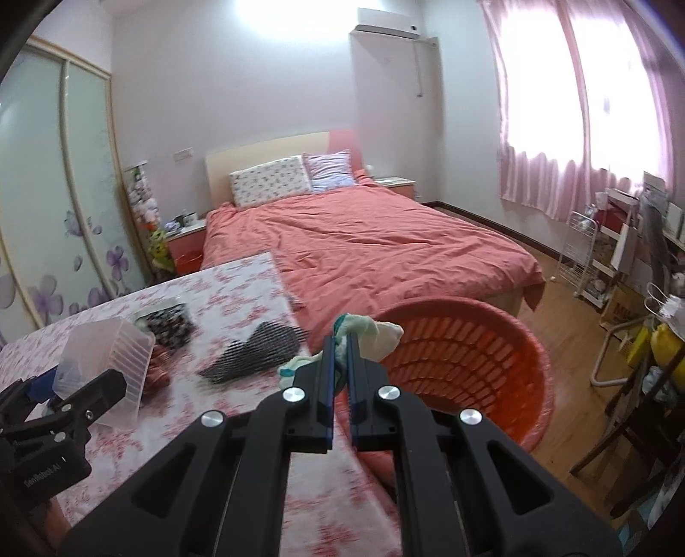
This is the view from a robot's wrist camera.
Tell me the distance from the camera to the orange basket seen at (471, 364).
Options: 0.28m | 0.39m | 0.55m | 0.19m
0.39m
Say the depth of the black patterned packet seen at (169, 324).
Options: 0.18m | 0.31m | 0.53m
0.31m
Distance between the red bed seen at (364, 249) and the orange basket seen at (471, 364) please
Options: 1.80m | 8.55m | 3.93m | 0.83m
0.83m
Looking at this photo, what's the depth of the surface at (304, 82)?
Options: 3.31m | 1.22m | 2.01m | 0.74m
2.01m
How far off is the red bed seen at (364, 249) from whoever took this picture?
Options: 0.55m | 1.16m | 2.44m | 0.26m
1.16m
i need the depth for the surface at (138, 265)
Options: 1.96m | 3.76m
1.96m
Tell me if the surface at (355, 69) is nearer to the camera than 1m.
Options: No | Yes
No
